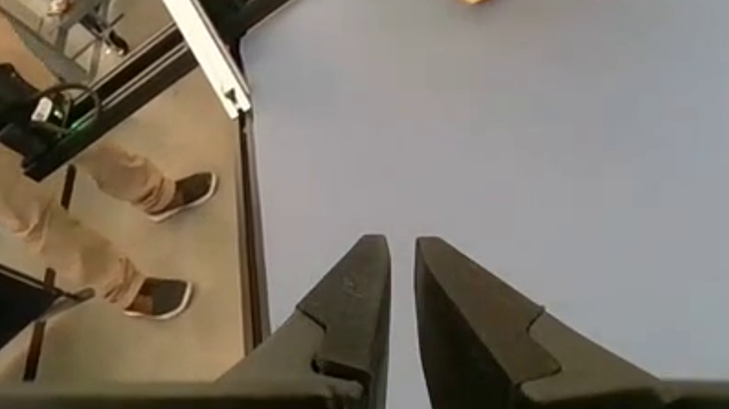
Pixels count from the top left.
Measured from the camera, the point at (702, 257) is 24.5 cm away.
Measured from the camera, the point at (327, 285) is 8.4 cm away.
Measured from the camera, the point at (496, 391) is 7.2 cm away.
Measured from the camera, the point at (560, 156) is 30.4 cm away.
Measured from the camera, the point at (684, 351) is 23.2 cm away.
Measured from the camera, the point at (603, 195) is 28.1 cm away.
